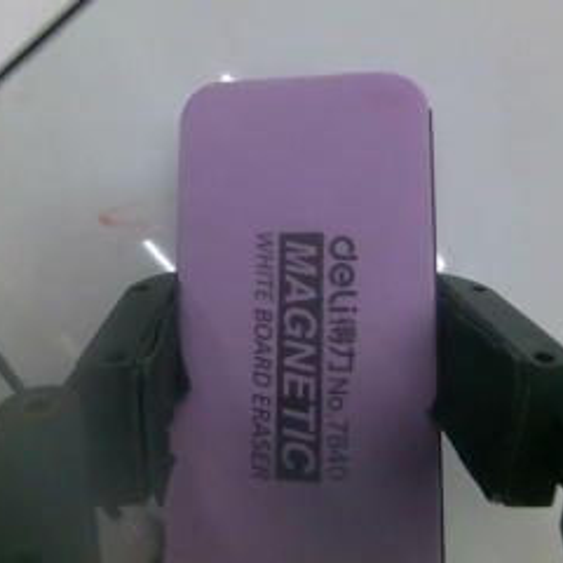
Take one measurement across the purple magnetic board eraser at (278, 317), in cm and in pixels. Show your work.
True size ≈ 4.2 cm
Edge pixels: (181, 317), (435, 317)
Size in the image = 435 − 181 = 254 px
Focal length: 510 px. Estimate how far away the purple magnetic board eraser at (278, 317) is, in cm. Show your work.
Distance = focal length × true size ÷ size in the image = 510 × 4.2 ÷ 254 = 8.4 cm
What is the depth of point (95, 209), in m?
0.13
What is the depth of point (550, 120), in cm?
12.0
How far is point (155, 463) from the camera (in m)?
0.07
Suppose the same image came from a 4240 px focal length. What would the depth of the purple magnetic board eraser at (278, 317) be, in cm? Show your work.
Distance = focal length × true size ÷ size in the image = 4240 × 4.2 ÷ 254 = 70.1 cm
